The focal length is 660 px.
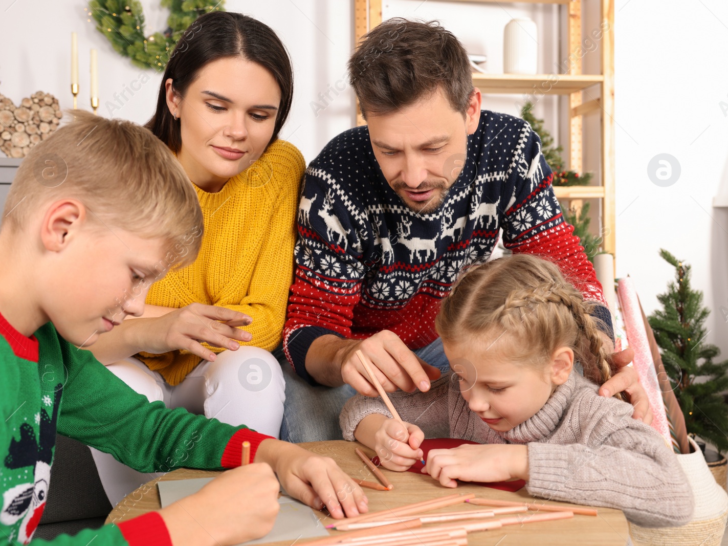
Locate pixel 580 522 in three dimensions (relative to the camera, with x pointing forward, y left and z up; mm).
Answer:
(750, -244, -282)

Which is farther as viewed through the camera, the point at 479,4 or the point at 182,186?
the point at 479,4

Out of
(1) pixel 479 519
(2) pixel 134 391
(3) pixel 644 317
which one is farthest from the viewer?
(3) pixel 644 317

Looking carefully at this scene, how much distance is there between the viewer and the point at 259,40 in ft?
4.52

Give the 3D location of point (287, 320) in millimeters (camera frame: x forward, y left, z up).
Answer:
(1441, 166, -104)

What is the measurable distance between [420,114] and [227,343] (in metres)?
0.53

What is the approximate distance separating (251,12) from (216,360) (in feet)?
6.26

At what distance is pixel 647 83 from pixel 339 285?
2.25 m

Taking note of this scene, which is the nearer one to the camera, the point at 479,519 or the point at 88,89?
the point at 479,519

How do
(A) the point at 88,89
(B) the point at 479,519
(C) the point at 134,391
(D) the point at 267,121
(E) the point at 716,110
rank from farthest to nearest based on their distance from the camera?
1. (E) the point at 716,110
2. (A) the point at 88,89
3. (D) the point at 267,121
4. (C) the point at 134,391
5. (B) the point at 479,519

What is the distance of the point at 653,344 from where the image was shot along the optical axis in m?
1.85

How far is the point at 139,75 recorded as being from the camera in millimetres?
2651

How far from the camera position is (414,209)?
1.36 meters

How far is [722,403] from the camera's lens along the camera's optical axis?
230 cm

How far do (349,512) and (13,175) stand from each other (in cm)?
194

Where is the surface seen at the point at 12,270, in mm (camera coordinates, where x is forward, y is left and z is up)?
(710, 379, 2)

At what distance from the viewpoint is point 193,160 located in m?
1.43

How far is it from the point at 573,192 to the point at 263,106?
67.6 inches

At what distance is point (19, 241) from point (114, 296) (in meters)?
0.12

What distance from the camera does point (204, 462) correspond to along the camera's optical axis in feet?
2.97

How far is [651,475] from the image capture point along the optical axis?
817mm

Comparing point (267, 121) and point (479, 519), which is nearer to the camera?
point (479, 519)

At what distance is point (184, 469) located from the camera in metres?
0.91
